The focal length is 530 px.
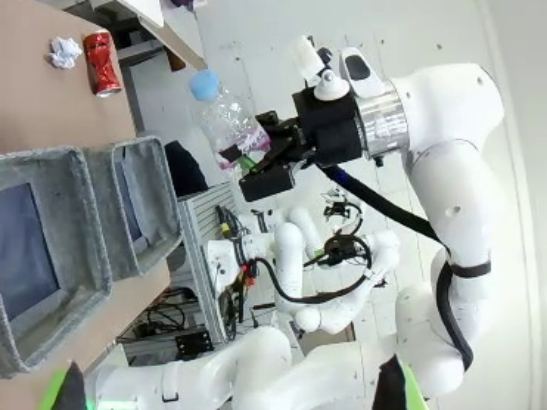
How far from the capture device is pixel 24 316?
603 millimetres

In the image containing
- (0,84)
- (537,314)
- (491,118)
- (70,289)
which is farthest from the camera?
(537,314)

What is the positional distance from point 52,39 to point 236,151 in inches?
18.65

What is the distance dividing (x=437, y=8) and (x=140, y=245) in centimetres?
311.5

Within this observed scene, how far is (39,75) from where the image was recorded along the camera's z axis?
77.6 centimetres

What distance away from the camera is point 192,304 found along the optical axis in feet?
7.867

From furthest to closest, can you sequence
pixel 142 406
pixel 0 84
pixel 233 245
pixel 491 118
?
pixel 233 245, pixel 142 406, pixel 0 84, pixel 491 118

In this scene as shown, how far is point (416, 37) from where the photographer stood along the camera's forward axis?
346.0 centimetres

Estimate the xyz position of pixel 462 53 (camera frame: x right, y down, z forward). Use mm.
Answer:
(1310, -1035, 3426)

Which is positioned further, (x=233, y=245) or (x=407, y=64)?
(x=407, y=64)

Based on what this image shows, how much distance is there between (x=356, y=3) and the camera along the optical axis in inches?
137.05

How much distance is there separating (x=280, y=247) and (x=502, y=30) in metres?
2.246

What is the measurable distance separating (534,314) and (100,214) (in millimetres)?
3504

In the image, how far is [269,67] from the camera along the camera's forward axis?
361.2cm

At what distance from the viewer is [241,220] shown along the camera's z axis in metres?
2.729

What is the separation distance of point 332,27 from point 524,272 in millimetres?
2154

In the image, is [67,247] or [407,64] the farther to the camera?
[407,64]

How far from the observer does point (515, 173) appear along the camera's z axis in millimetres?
3423

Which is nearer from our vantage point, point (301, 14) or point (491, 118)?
point (491, 118)

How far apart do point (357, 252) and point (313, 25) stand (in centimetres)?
204.2

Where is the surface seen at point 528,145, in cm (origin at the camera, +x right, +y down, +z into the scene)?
(165.5, -39.7, 317.6)

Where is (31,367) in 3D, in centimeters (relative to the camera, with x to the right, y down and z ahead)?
(-24.4, 16.6, 48.6)

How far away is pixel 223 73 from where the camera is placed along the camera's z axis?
11.980ft
